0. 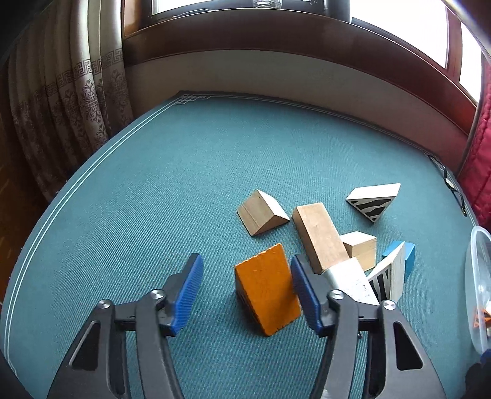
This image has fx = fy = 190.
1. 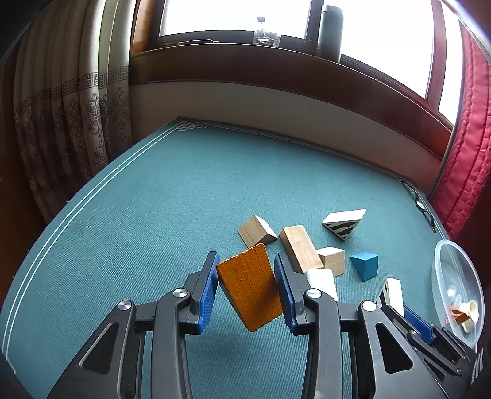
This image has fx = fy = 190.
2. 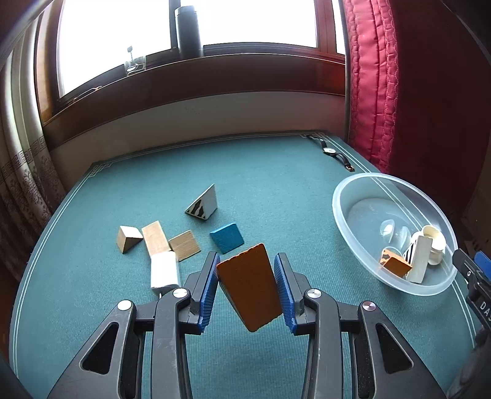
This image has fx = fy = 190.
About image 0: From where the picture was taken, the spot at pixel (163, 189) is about 19 centimeters away.
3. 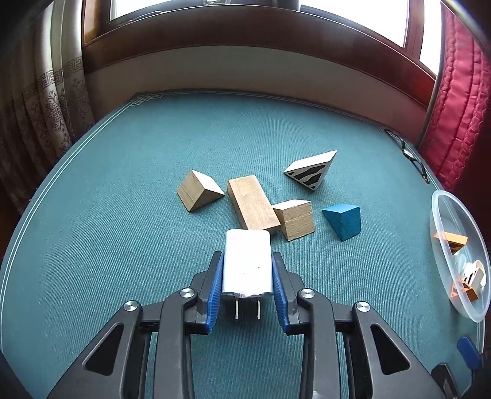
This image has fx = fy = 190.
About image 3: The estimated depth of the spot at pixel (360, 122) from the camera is 36 centimeters.
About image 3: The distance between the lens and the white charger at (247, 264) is 10 centimeters.
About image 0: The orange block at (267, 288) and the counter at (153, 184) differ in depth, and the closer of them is the orange block.
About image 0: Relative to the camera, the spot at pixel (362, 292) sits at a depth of 10 centimeters.
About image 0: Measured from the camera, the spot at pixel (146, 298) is 7 centimeters away.
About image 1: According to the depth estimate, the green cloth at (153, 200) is 24 centimeters from the camera.
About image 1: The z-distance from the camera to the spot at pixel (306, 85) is 38 centimeters.
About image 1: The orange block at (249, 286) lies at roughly 10 centimeters from the camera.
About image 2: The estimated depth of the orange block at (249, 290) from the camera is 10 centimeters.
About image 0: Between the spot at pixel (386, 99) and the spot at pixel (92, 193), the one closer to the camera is the spot at pixel (92, 193).
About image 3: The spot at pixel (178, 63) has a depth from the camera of 34 centimeters.
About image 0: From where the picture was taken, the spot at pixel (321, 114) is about 34 centimeters away.
